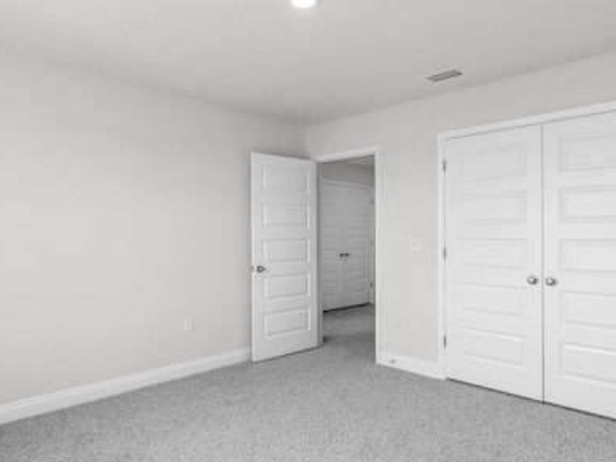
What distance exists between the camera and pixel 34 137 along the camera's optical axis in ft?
11.1

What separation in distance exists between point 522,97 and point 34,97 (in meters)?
3.56

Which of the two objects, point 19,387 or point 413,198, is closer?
point 19,387

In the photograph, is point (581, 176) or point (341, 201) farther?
point (341, 201)

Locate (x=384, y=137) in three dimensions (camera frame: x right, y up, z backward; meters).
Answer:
(0.74, 0.88, -4.47)

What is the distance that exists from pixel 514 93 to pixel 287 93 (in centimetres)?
184

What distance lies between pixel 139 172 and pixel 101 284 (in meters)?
0.95

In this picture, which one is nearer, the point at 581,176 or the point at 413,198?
the point at 581,176

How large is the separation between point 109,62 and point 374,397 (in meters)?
3.14

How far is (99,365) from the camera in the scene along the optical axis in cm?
366

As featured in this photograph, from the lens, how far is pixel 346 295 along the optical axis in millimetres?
7935

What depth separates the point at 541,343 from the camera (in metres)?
3.38

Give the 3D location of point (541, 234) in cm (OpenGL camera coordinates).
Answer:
(174, -3, -340)

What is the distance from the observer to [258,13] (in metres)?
2.68

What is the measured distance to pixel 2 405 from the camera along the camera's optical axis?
3.17 metres

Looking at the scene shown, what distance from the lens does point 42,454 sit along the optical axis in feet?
8.73

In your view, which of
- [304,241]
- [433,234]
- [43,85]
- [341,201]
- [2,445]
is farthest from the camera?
[341,201]

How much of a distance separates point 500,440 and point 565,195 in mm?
1751

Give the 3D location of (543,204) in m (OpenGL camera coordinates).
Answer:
(1.74, 0.19, -3.39)

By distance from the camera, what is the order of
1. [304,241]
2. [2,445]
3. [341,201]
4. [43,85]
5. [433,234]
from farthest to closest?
1. [341,201]
2. [304,241]
3. [433,234]
4. [43,85]
5. [2,445]

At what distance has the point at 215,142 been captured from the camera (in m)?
4.48

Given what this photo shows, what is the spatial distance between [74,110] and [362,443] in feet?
10.2

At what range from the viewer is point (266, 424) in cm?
303
